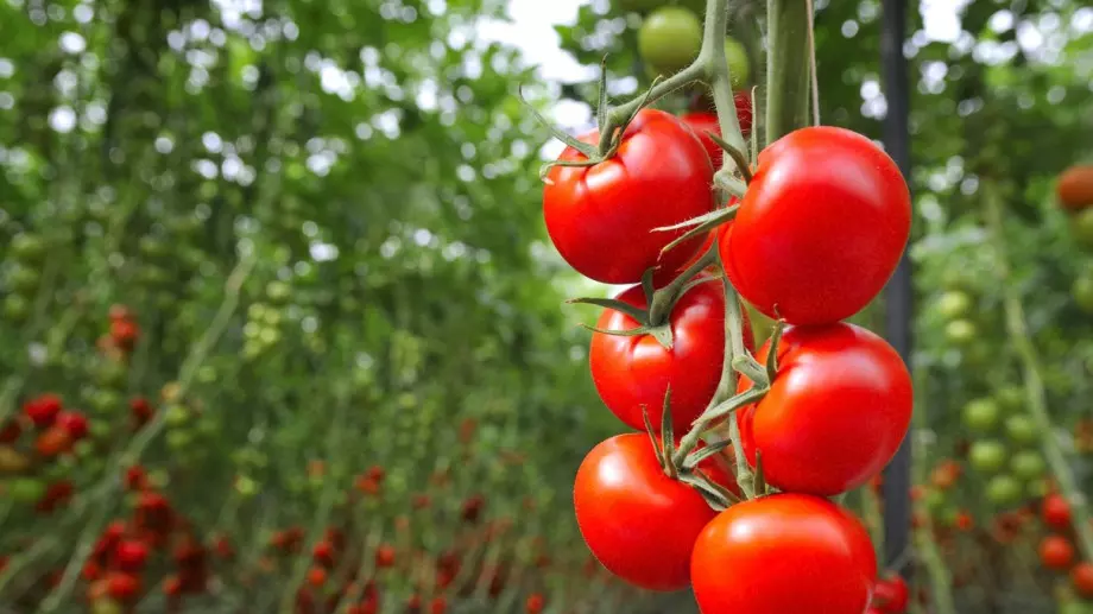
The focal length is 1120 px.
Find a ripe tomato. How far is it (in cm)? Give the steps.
Pixel: (817, 226)
Opposite edges: (765, 314), (867, 140)
Apparent size = sqrt((867 - 765)^2 + (314 - 140)^2) = 202 px
Actual size ≈ 7.1 cm
Depth = focal length * actual size / apparent size = 1120 * 7.1 / 202 = 39.4 cm
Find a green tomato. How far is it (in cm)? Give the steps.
Pixel: (669, 39)
Opposite edges: (651, 73), (686, 8)
Apparent size = sqrt((686 - 651)^2 + (73 - 8)^2) = 74 px
Actual size ≈ 4.6 cm
Depth = focal length * actual size / apparent size = 1120 * 4.6 / 74 = 69.6 cm
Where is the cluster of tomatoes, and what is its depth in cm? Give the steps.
Pixel: (779, 391)
Opposite edges: (708, 141), (758, 612)
Apparent size = sqrt((758 - 708)^2 + (612 - 141)^2) = 474 px
Actual size ≈ 17.2 cm
Depth = focal length * actual size / apparent size = 1120 * 17.2 / 474 = 40.6 cm
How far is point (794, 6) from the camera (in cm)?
40.0
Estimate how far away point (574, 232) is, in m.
0.441
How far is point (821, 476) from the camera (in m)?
0.399
